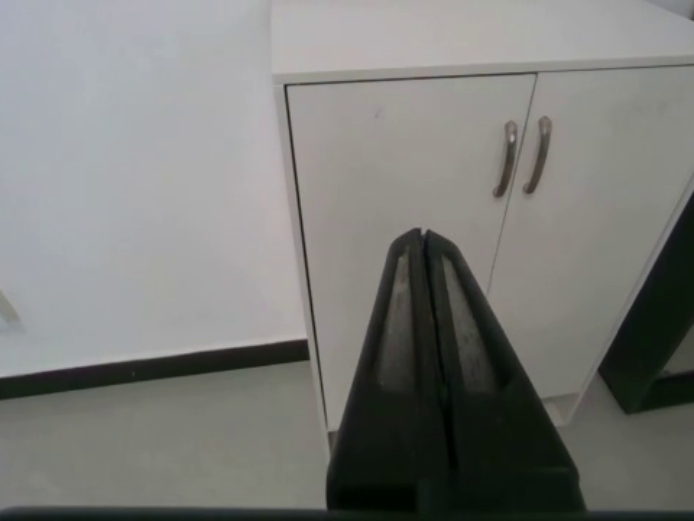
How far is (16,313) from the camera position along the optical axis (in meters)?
1.068

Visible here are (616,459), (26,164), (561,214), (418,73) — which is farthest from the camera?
(616,459)

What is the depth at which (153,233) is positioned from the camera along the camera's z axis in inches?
38.29

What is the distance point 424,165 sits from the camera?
0.559 meters

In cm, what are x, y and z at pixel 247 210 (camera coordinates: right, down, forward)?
(-19.6, -10.0, 96.2)

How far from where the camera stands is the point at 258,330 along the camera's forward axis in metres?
1.197

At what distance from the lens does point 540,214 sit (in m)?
0.649

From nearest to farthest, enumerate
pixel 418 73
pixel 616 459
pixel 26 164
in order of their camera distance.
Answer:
pixel 418 73, pixel 26 164, pixel 616 459

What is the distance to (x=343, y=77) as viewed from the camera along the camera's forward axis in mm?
472

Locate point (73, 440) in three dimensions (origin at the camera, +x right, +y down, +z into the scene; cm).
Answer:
(-64.3, 42.5, 115.2)

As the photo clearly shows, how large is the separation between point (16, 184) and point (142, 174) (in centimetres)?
21.2

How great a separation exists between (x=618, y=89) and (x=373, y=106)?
0.301 metres

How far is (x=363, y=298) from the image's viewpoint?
68.8 centimetres

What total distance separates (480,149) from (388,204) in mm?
130

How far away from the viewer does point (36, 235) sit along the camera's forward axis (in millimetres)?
946

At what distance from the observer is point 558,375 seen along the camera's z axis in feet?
3.166

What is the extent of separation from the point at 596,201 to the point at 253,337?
86.3cm

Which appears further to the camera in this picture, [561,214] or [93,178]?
[93,178]

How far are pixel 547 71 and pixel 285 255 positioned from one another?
675 mm

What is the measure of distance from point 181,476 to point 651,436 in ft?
3.735

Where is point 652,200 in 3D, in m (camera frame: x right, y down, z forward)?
(0.458, -0.090, 0.668)

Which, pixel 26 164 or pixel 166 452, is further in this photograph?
pixel 166 452

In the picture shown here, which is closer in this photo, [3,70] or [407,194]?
[407,194]
